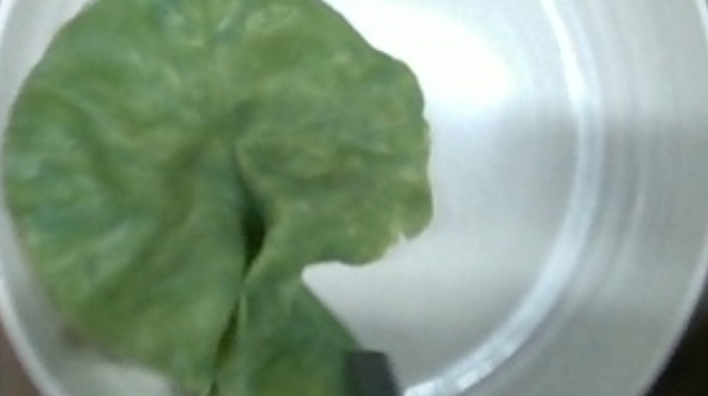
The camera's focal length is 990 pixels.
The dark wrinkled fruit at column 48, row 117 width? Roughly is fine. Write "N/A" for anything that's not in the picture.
N/A
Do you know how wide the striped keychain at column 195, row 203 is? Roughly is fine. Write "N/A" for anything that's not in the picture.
N/A
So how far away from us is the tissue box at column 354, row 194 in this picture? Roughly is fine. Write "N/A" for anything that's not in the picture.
N/A
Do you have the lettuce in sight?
Yes
